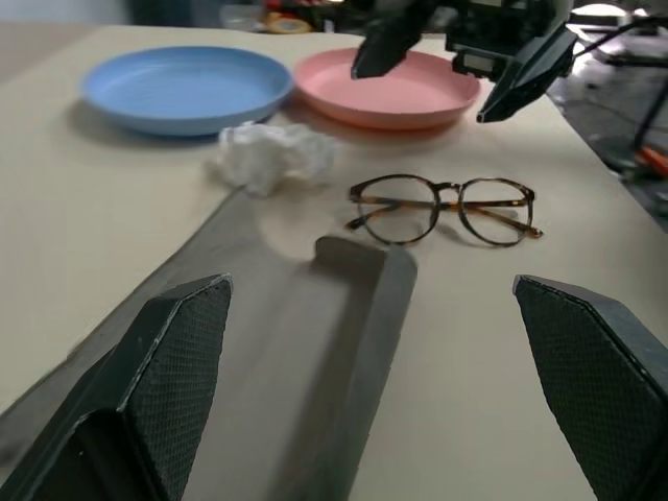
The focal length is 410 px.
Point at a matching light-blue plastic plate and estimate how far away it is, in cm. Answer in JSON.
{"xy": [136, 91], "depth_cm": 41.1}
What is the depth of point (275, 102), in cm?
37.5
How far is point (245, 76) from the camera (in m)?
0.45
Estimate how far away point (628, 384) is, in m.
0.06
